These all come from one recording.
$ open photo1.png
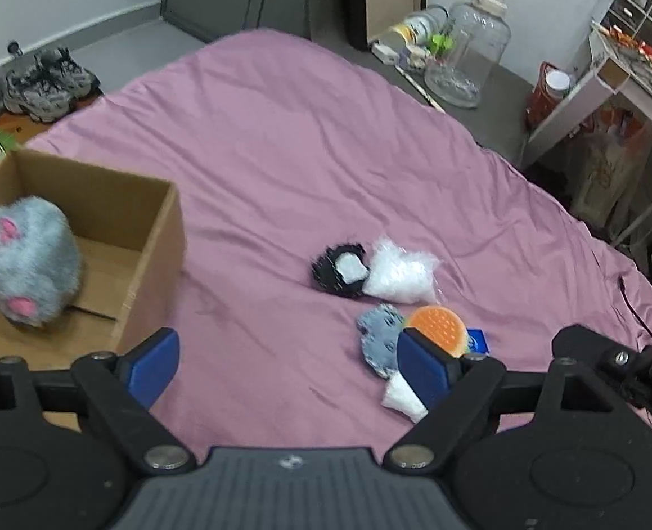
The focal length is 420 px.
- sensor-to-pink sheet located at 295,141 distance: 45.0 centimeters
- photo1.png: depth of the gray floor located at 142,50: 119.7 centimeters
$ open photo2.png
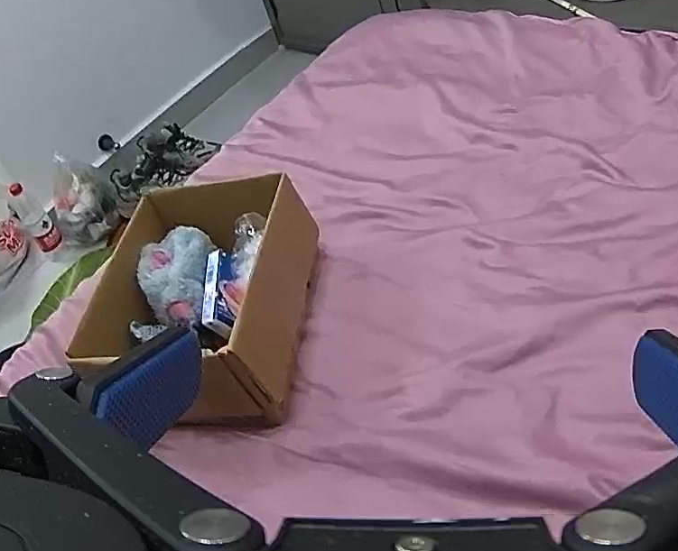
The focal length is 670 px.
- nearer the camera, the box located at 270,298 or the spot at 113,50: the box located at 270,298
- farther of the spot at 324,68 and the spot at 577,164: the spot at 324,68
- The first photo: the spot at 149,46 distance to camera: 122.1 centimeters
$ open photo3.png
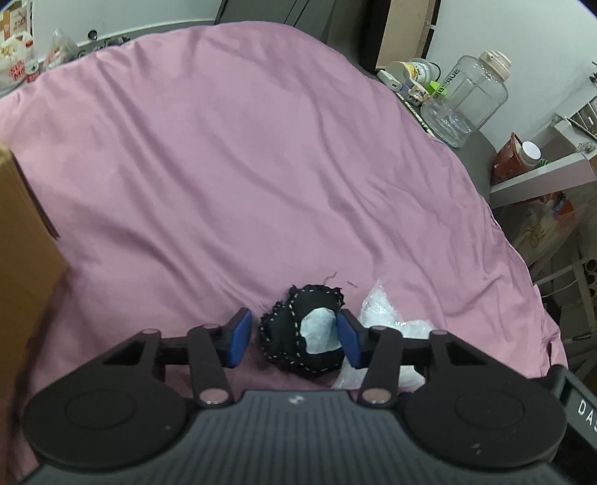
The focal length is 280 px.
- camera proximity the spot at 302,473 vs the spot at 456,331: the spot at 302,473
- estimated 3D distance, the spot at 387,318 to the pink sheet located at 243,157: 14.7 centimeters
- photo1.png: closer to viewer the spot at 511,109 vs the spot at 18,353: the spot at 18,353
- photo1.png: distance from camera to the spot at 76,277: 26.8 centimeters
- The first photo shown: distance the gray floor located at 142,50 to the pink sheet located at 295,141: 111.9 centimeters
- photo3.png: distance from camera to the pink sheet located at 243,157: 19.3 centimeters
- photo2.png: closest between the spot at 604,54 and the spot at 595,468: the spot at 595,468
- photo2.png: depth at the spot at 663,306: 44.1 centimeters
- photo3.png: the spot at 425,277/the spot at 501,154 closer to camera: the spot at 425,277
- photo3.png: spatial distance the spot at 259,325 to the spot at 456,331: 17.1 centimeters
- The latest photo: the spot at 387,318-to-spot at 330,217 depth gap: 4.6 centimeters
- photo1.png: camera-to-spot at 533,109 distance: 69.1 centimeters
